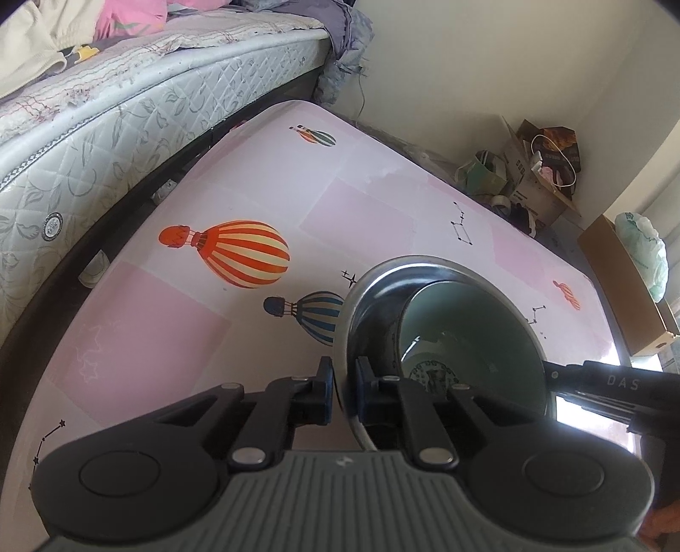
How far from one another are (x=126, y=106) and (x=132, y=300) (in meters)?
0.386

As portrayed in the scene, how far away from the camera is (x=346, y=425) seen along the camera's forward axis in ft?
0.564

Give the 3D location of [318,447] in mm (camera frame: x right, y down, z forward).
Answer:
(-13, 87, 161)

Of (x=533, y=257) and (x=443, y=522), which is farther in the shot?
(x=533, y=257)

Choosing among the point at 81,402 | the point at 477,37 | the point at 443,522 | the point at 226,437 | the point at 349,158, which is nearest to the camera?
the point at 443,522

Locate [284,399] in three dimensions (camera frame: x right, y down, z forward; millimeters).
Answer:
(-17, 31, 86)

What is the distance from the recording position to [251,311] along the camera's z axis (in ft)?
0.636

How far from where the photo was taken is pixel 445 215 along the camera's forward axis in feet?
1.153

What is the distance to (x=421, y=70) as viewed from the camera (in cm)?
125.0

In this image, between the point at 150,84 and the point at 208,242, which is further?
the point at 150,84

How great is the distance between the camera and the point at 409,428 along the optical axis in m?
0.070

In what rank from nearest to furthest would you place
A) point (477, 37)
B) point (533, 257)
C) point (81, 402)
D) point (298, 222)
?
point (81, 402), point (298, 222), point (533, 257), point (477, 37)

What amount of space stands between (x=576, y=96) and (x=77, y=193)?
1.935m

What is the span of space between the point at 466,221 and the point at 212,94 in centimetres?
59.5

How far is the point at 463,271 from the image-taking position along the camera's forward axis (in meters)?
0.202

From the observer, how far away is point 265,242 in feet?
0.752

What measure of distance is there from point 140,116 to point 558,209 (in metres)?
1.541

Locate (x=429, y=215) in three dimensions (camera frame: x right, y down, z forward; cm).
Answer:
(9.8, -8.4, 33.7)

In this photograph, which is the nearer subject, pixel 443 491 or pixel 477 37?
pixel 443 491

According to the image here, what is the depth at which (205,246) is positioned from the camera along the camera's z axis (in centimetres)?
20.6

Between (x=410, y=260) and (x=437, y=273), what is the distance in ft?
0.070

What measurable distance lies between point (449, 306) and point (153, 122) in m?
0.556

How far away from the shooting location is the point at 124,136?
373mm
